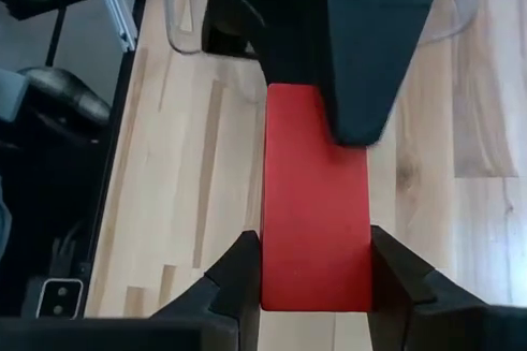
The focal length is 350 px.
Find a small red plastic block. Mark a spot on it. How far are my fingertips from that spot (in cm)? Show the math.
Where the fingertips would meet: at (296, 248), depth ≈ 10.9 cm
Small red plastic block: at (317, 279), depth ≈ 9.2 cm
Ahead = object depth - fingertip depth = 9.2 - 10.9 = -1.7 cm
Right of the fingertips ≈ 0.4 cm
Down from the fingertips ≈ 0.5 cm
Total distance = √(ahead² + right² + down²) = √((-1.7)² + 0.4² + 0.5²) = 1.8 cm
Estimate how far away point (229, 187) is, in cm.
35.3
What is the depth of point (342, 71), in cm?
8.4
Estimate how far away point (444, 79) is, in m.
0.295
